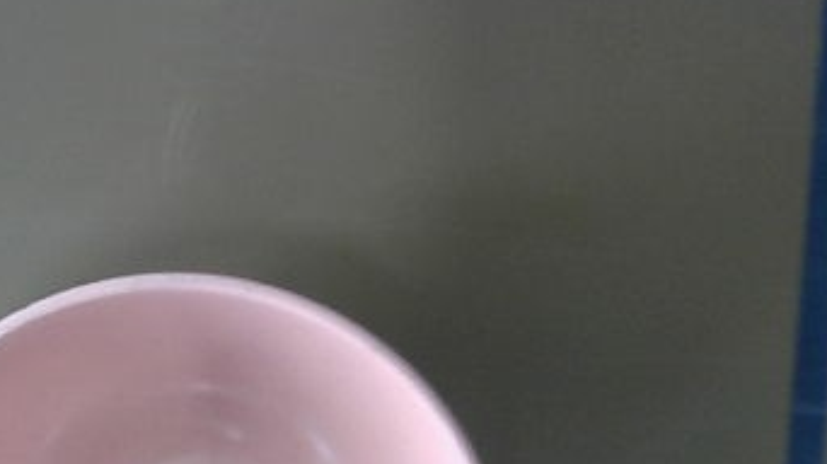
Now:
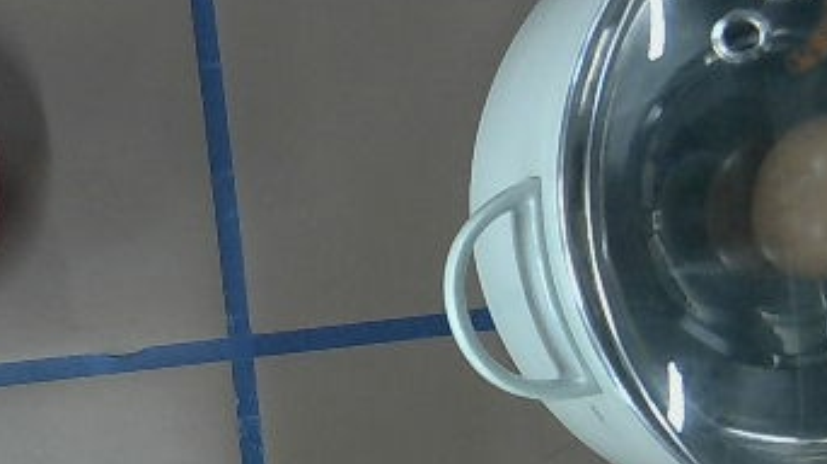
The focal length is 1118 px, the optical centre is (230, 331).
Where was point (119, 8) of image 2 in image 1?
[678, 291]
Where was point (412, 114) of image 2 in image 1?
out of view
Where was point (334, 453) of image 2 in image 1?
out of view
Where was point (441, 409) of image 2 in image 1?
out of view
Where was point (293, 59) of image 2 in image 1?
out of view
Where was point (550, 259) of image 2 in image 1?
out of view
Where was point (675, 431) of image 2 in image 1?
out of view
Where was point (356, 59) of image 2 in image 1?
out of view
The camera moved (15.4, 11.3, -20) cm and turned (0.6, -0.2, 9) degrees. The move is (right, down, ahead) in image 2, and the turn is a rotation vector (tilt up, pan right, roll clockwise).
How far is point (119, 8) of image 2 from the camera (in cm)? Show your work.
Same point in image 1: (678, 291)
Lens distortion: small
Corrected for the turn = (678, 291) rotated by (-0.6, 0.2, -9) degrees = (671, 233)
Shift in x = 671 − 119 = 552 px
Pixels from centre = 671 − 230 = 441 px
Depth = (focal length × move right − pixels from centre × move ahead) / shift = (1118 × 15.4 − 441 × (-20)) / 552 = (17217.2 − (-8820)) / 552 = 26037.2 / 552 = 47.2 cm
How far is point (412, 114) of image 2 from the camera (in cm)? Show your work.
Same point in image 1: out of view, so can't triangulate
Depth by eye ≈ 47.4 cm
